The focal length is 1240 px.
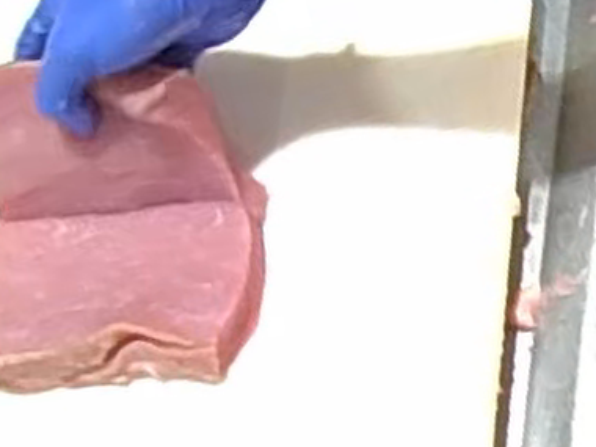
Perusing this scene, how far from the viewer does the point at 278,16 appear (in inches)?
25.14

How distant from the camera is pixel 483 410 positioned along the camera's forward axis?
0.564 metres

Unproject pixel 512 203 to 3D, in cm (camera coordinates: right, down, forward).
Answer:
(10.3, -1.0, 58.9)

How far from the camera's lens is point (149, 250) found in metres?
0.588

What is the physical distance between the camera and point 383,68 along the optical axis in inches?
24.46

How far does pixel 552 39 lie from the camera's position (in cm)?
65.4

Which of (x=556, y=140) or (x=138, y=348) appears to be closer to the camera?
(x=138, y=348)

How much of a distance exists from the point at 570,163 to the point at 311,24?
0.150m

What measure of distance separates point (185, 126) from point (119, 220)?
0.070 meters

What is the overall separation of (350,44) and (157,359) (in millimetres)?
188

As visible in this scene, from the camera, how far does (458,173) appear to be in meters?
0.600

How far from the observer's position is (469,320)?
0.583 m

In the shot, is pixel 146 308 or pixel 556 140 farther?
pixel 556 140

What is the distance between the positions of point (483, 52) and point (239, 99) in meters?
0.125

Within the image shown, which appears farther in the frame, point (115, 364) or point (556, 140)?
point (556, 140)

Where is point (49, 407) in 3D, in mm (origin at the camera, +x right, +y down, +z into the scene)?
(-117, 86, 583)

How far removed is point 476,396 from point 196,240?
0.149 meters

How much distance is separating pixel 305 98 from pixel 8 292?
6.82 inches

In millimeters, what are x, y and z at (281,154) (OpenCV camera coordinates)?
(-8, -34, 613)

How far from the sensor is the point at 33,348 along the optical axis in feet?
1.849

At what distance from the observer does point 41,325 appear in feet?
1.869
